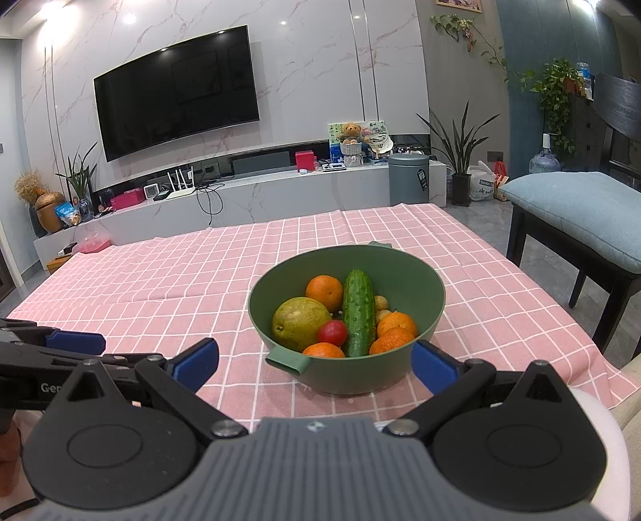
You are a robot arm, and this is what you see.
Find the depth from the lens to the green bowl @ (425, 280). Estimated at 0.29 m.
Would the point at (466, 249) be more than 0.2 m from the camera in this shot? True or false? True.
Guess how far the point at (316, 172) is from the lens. Estimated at 1.82 m.
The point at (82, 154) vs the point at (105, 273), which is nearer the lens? Closer: the point at (105, 273)
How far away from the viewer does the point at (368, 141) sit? Maybe 1.88 m.
